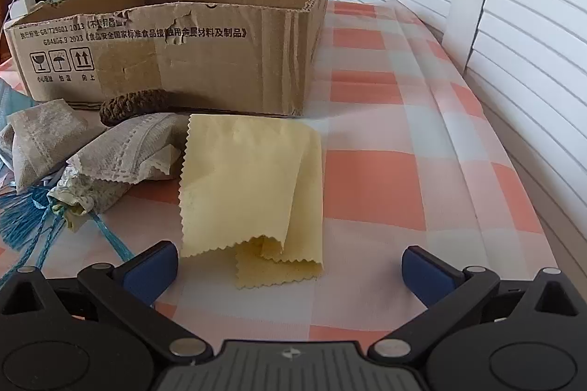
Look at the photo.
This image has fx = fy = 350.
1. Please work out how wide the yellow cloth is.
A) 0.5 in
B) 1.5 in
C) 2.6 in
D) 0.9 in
C
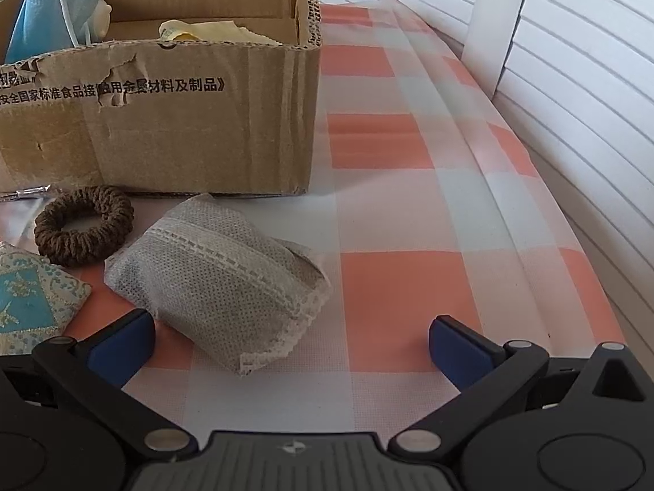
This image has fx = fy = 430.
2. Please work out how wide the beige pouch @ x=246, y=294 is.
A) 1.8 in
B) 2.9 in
A
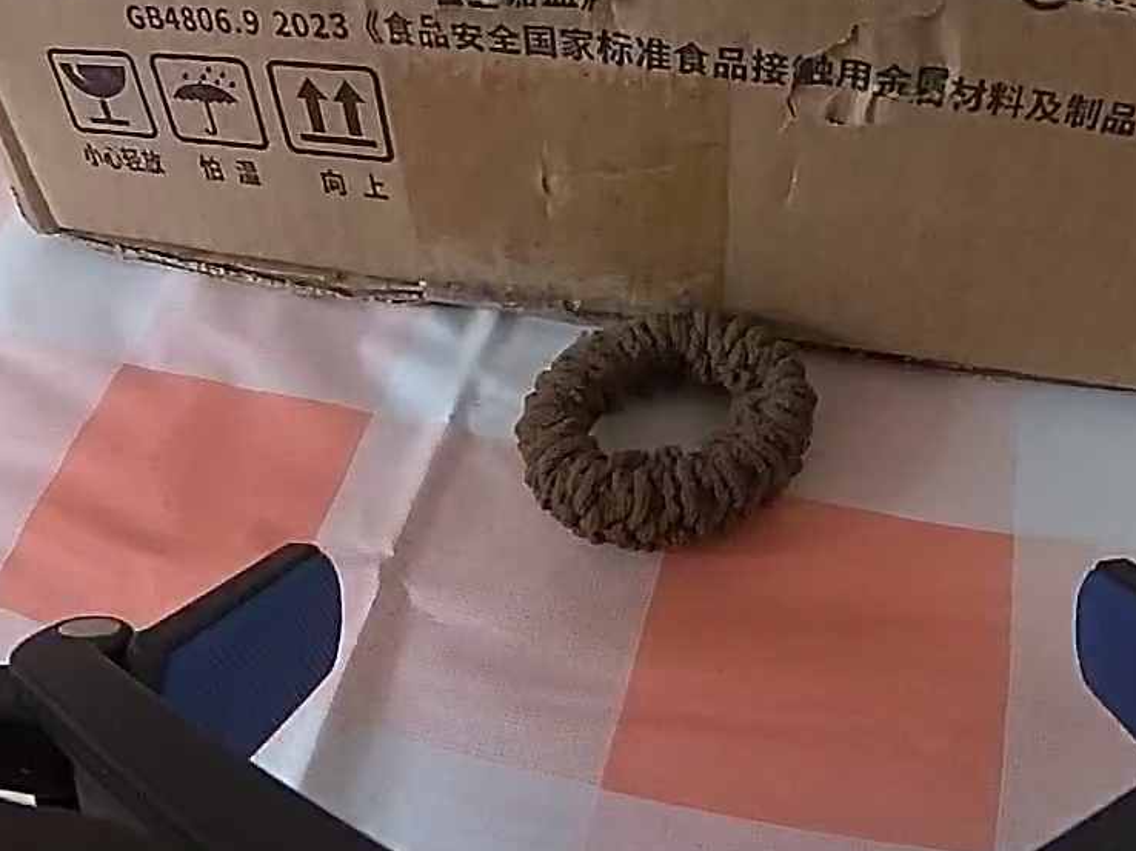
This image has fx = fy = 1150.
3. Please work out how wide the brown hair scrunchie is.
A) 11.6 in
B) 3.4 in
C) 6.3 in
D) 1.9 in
D
